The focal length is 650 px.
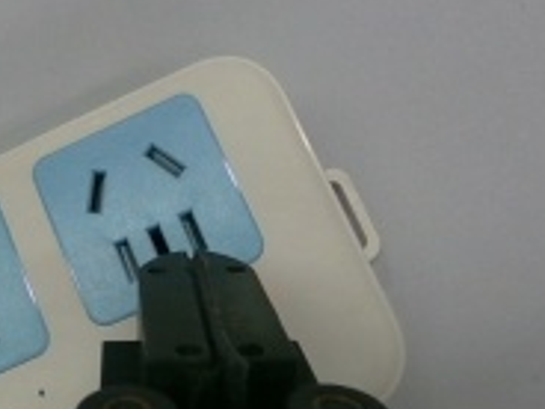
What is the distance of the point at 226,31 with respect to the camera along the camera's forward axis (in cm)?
15.7

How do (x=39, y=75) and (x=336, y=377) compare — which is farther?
(x=39, y=75)

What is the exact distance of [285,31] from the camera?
0.515 ft

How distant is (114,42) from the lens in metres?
0.155

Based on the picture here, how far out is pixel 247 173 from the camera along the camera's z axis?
119 mm

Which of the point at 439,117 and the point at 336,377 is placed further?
the point at 439,117

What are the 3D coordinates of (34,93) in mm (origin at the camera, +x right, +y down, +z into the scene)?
(-58, -27, 152)

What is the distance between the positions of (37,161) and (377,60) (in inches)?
3.19

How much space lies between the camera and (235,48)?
6.13 inches

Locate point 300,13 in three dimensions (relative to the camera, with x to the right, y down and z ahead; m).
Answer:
(0.005, -0.044, 0.158)

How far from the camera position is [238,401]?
0.243ft

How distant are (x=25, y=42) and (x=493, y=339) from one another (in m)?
0.127

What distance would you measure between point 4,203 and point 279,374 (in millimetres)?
68

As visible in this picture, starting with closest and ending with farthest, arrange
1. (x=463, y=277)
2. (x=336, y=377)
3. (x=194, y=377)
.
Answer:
(x=194, y=377) → (x=336, y=377) → (x=463, y=277)

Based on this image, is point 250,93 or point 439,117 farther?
point 439,117

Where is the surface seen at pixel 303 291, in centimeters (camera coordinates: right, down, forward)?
(0.5, 1.5, 11.5)

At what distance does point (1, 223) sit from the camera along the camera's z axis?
0.114m

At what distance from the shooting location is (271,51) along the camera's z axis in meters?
0.156

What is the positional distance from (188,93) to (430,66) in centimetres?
6.2

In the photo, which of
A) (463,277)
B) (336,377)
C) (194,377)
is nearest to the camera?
(194,377)

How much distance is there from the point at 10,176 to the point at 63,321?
3.0cm

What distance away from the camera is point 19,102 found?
15.1 cm

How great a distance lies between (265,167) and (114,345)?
4.7 cm
